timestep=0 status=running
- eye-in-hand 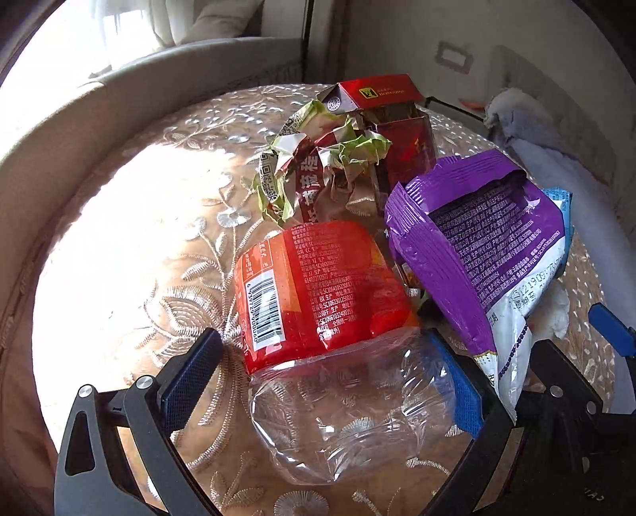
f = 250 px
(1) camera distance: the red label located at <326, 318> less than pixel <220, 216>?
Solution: yep
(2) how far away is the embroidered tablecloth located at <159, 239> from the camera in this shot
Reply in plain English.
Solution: 0.146 metres from the camera.
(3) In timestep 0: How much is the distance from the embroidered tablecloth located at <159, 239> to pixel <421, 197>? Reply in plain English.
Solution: 0.163 metres or so.
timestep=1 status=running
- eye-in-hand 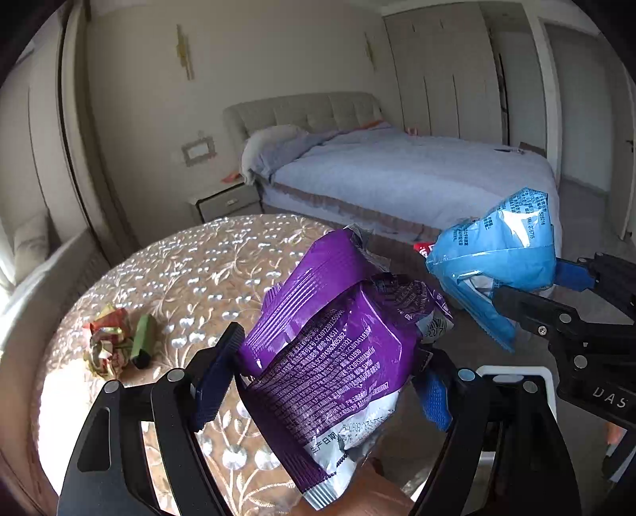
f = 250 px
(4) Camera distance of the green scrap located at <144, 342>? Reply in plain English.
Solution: Roughly 0.248 metres from the viewpoint.
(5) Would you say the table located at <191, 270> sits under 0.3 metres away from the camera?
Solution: nope
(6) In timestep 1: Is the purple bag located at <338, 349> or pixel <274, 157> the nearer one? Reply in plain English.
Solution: The purple bag located at <338, 349> is the nearer one.
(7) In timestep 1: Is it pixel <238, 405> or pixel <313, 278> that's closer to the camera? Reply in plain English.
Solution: Pixel <313, 278> is closest.
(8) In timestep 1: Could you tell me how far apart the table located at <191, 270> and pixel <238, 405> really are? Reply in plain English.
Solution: Looks like 0.322 metres.
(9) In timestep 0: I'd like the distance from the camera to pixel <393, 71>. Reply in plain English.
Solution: It's 1.216 metres away.
